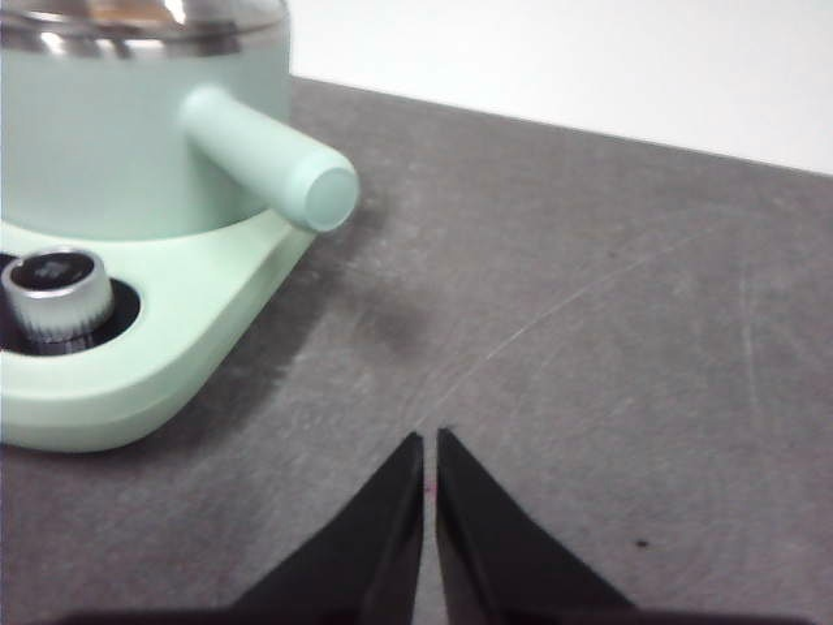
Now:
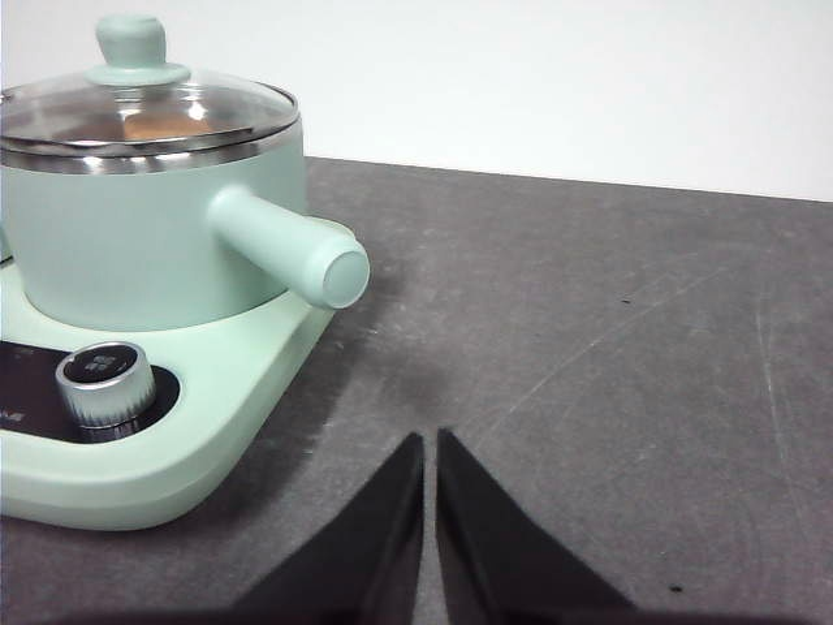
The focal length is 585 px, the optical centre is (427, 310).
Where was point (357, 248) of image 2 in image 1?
[345, 165]
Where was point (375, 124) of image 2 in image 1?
[365, 45]
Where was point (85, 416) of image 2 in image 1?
[33, 326]
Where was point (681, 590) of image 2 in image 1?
[647, 545]
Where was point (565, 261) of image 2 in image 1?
[553, 208]
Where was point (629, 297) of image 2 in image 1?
[615, 251]
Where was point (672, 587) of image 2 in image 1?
[638, 542]
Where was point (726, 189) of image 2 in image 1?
[720, 150]
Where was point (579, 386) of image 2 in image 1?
[560, 336]
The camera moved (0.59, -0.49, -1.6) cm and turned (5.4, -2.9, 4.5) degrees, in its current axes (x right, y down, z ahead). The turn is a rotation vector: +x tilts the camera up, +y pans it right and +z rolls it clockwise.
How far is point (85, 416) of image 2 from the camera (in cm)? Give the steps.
Match in image 1: (33, 326)
Lens distortion: small
With the camera's turn undone = (33, 326) rotated by (-5.4, 2.9, -4.5) degrees = (76, 409)
Parallax in x = 76 - 85 = -9 px, too small to triangulate
Estimated depth ≈ 22.7 cm
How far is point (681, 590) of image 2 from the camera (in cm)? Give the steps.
Match in image 1: (647, 545)
Lens distortion: small
With the camera's turn undone = (647, 545) rotated by (-5.4, 2.9, -4.5) degrees = (713, 597)
Parallax in x = 713 - 681 = 32 px
Pixels from centre = 713 - 427 = 286 px
Depth = (focal length · move right - pixels from centre · move ahead) / parallax = (585 · 0.59 - 286 · (-1.6)) / 32 = (345.15 - (-457.6)) / 32 = 802.75 / 32 = 25.1 cm
